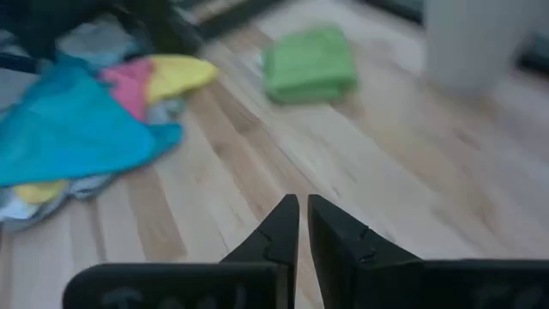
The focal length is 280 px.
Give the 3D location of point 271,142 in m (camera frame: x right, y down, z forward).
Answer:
(-0.005, -0.018, 0.388)

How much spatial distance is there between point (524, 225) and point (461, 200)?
0.053 m

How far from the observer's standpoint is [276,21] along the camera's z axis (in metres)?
0.586

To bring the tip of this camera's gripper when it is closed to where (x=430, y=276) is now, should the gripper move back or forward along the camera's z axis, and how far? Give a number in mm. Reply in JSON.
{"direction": "back", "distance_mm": 74}

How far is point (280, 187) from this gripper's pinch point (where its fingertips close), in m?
0.234

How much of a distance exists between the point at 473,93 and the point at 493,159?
10.7cm

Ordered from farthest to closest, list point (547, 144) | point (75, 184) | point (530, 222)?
1. point (75, 184)
2. point (547, 144)
3. point (530, 222)

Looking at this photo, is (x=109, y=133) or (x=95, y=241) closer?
(x=95, y=241)

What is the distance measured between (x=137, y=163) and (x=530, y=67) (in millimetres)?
553

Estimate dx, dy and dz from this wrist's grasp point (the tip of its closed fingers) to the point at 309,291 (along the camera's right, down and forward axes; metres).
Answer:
(0.022, 0.112, 0.156)

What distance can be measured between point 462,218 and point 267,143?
242 millimetres

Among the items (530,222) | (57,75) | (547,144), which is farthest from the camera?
(57,75)

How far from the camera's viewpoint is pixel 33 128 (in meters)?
0.435

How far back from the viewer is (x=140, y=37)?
622mm

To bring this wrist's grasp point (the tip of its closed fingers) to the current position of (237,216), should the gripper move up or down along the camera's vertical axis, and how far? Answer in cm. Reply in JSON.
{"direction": "down", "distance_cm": 5.4}

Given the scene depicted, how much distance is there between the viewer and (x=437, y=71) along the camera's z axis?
0.366 m

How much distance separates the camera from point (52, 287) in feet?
1.068

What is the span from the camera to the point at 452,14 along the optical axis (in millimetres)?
300

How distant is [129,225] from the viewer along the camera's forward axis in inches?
14.01

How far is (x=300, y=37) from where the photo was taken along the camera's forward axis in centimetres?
49.2

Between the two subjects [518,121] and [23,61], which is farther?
[23,61]

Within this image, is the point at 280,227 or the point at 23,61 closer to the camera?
the point at 280,227

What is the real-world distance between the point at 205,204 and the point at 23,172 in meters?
0.287

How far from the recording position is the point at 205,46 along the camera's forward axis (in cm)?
58.2

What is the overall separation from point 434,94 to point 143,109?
1.425 feet

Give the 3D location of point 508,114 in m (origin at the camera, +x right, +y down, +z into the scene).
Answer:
(0.284, -0.050, 0.335)

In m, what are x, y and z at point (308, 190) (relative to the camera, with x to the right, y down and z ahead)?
(0.040, 0.041, 0.332)
